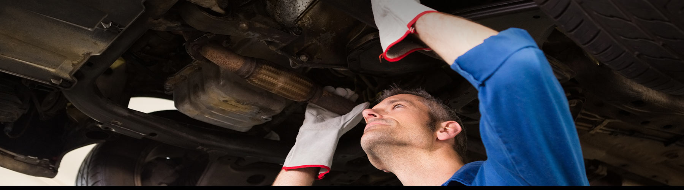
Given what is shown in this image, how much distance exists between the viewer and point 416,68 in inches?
70.4

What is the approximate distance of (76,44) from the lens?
4.81 feet

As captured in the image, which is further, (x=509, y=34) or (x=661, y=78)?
(x=661, y=78)

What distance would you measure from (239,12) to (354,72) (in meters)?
0.45

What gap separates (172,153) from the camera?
2451mm

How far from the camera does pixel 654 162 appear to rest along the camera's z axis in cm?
258

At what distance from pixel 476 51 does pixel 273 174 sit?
1710 millimetres

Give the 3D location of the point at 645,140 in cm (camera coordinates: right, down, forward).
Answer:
(127, 19, 242)

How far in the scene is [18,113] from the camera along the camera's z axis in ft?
6.07

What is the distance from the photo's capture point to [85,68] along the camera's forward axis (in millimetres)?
1643

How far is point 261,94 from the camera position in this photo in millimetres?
1946

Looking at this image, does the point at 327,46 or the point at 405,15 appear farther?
the point at 327,46

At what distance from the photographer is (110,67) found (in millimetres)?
2041

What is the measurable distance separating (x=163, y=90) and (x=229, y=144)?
1.14 ft

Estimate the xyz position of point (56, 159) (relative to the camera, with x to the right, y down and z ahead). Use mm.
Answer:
(-1090, 246, 2195)

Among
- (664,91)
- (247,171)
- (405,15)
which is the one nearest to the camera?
(405,15)

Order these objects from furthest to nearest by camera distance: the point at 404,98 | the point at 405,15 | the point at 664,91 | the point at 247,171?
the point at 247,171 → the point at 404,98 → the point at 664,91 → the point at 405,15

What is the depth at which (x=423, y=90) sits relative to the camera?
180 cm

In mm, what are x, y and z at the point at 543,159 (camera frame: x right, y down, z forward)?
(341, 109, 973)

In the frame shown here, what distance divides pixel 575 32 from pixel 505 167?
0.96ft

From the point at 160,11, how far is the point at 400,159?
71 cm

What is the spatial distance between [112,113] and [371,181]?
1.22 m

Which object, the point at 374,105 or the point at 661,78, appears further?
the point at 374,105
